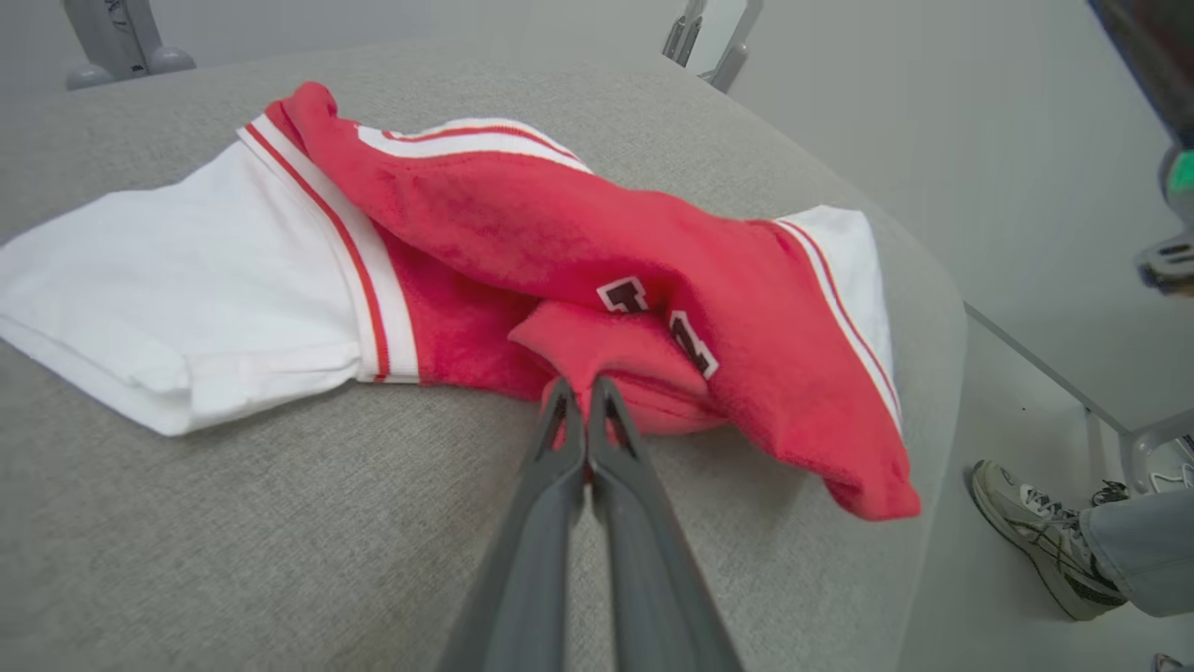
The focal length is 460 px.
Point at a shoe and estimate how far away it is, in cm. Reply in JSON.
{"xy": [1026, 516], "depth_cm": 64.3}
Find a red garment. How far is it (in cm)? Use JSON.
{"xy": [570, 273], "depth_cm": 13.7}
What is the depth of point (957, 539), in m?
0.631
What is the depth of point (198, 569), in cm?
12.2
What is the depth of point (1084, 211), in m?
0.690
